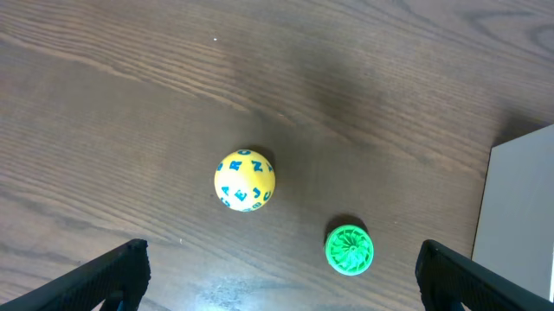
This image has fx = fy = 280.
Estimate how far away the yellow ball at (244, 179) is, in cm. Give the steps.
Actual span ≈ 6.4 cm
Edges: (244, 149), (244, 211)
Span in the image = 211 − 149 = 62 px
Distance = focal length × actual span / span in the image = 280 × 6.4 / 62 = 28.9 cm
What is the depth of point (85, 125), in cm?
36.0
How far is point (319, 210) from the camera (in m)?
0.336
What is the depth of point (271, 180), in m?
0.297
